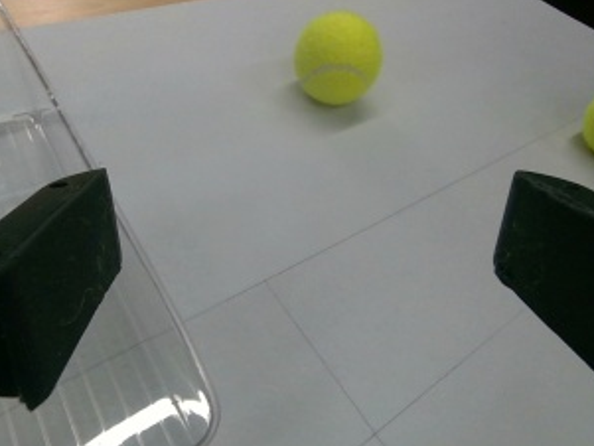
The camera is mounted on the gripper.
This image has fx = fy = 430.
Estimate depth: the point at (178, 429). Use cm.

17.5 centimetres

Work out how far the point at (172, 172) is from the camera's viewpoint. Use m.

0.266 metres

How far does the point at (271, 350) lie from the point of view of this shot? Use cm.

20.7 centimetres

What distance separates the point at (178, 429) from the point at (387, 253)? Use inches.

5.9 inches

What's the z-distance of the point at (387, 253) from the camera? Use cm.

25.9 centimetres

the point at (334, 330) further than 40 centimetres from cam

Nope

